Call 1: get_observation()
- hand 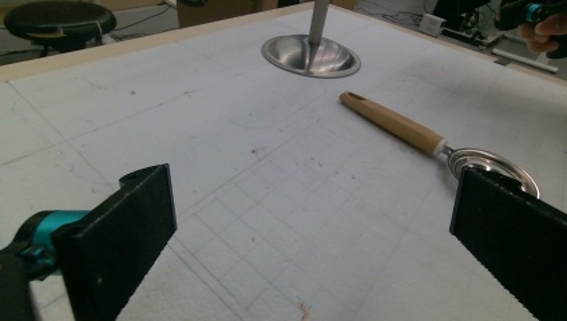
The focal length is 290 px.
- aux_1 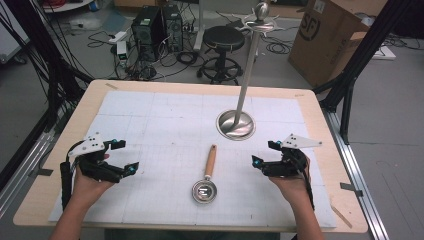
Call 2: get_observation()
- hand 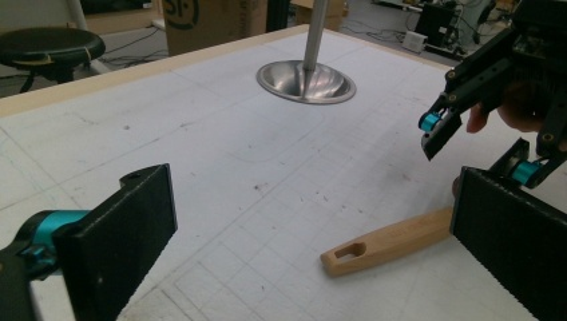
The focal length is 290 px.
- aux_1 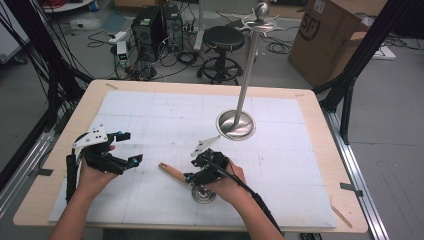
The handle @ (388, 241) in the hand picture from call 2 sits 8.0 in from the camera.
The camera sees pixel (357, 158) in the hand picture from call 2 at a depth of 11.9 in.
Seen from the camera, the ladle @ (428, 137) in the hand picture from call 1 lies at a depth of 11.1 in.
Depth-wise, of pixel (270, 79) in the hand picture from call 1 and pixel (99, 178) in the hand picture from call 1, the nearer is pixel (99, 178) in the hand picture from call 1.
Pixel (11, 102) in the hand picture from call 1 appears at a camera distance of 10.6 in.
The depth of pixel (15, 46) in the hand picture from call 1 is 55.8 in.
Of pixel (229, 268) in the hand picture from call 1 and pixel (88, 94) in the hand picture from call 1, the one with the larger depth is pixel (88, 94) in the hand picture from call 1.
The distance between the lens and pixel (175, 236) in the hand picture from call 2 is 7.9 in.
